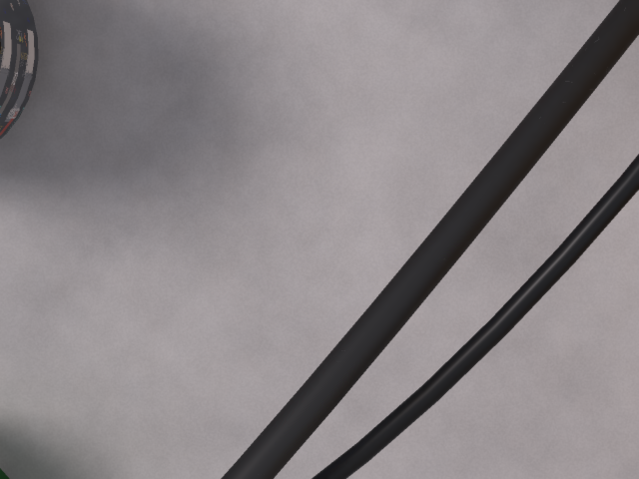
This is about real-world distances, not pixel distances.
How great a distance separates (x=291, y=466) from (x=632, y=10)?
24.0 cm

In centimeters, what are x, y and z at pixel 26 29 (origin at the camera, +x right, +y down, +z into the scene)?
(-9.8, -7.1, 72.8)

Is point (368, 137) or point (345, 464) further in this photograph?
point (368, 137)

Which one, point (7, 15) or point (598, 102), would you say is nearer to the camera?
point (7, 15)

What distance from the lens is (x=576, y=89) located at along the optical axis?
59.0cm

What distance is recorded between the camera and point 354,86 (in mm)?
761

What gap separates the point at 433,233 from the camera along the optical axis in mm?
574

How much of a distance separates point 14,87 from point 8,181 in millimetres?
60

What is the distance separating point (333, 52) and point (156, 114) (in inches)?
2.61

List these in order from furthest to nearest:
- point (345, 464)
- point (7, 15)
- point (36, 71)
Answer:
point (36, 71)
point (7, 15)
point (345, 464)

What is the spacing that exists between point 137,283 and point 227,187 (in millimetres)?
47

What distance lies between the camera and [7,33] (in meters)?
0.68

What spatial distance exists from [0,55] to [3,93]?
27 mm

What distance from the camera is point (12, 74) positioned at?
27.50 inches

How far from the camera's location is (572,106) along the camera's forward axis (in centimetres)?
58.9

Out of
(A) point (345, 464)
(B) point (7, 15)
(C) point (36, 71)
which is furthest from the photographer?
(C) point (36, 71)

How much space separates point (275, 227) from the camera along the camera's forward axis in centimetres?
76.4

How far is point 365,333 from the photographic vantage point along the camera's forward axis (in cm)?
56.4

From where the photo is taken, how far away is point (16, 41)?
70.1 centimetres

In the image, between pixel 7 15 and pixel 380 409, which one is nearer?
pixel 7 15

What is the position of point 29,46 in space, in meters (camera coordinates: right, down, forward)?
(-0.098, -0.065, 0.732)

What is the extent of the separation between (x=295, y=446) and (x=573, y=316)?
228mm

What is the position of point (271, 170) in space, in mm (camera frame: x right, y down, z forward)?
(-17, -24, 763)
